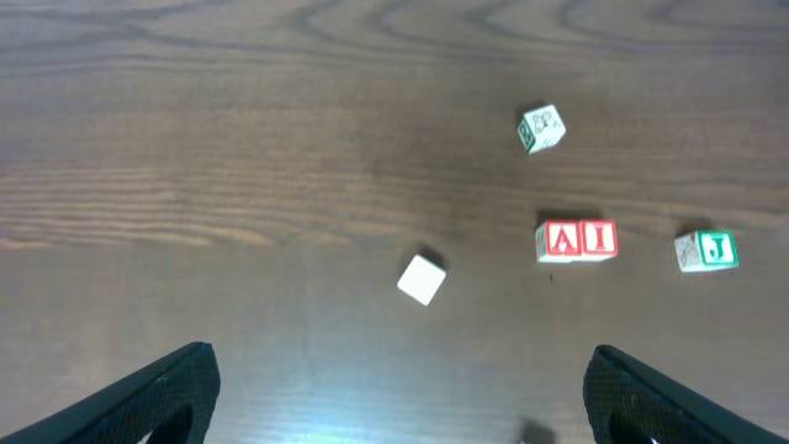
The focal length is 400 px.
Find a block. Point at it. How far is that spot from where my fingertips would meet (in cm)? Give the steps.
Where the fingertips would meet: pixel (393, 364), depth ~ 9.5 cm
Block: pixel (421, 281), depth ~ 33.5 cm
Forward = object depth - fingertip depth = 33.5 - 9.5 = 24.0 cm
Right of the fingertips ~ 2.1 cm
Down from the fingertips ~ 1.6 cm
Total distance = sqrt(forward**2 + right**2 + down**2) = sqrt(24.0**2 + 2.1**2 + 1.6**2) = 24.1 cm
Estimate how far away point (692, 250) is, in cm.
34.3
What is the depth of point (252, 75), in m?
0.425
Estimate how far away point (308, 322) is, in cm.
35.8
